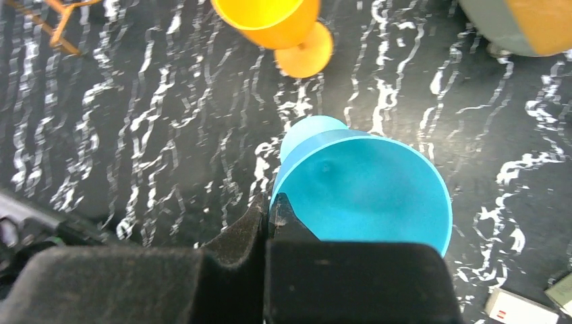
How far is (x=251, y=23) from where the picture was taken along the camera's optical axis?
272 millimetres

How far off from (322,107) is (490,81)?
0.189 metres

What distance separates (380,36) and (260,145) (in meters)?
0.203

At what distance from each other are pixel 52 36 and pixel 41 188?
266 millimetres

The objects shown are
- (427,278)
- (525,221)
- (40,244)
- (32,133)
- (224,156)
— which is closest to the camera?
(427,278)

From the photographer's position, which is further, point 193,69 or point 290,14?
point 193,69

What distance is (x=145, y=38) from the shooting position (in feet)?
1.460

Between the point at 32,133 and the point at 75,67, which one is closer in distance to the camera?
the point at 75,67

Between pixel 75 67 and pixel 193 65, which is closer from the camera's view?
pixel 193 65

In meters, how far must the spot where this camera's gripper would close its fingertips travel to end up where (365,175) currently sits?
0.068

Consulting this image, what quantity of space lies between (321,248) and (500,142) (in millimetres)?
370

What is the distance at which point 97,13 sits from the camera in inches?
18.48

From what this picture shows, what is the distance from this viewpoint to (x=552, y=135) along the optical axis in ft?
1.005

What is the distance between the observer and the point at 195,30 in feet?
1.380

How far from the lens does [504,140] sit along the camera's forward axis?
31.9 centimetres

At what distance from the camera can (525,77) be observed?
312 mm

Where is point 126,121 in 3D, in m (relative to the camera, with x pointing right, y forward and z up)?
(-0.254, 0.460, 0.069)

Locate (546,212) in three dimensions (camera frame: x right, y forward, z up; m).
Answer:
(0.278, 0.310, -0.051)

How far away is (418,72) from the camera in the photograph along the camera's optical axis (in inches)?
13.42

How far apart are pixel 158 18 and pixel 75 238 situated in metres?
0.388

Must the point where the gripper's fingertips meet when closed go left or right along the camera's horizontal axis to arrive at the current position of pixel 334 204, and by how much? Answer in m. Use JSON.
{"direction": "right", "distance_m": 0.040}

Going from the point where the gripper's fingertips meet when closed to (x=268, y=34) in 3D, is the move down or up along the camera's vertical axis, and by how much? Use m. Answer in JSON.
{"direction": "up", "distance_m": 0.121}

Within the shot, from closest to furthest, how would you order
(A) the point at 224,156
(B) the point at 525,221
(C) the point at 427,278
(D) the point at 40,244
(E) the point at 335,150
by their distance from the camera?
(C) the point at 427,278 < (E) the point at 335,150 < (B) the point at 525,221 < (A) the point at 224,156 < (D) the point at 40,244

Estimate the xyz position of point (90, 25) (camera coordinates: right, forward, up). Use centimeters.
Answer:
(-32.2, 47.4, 22.9)

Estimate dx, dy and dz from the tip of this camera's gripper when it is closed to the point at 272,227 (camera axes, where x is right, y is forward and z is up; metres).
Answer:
(0.003, -0.053, -0.003)

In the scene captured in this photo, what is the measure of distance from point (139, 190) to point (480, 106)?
478mm

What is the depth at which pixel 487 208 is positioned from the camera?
12.80 inches
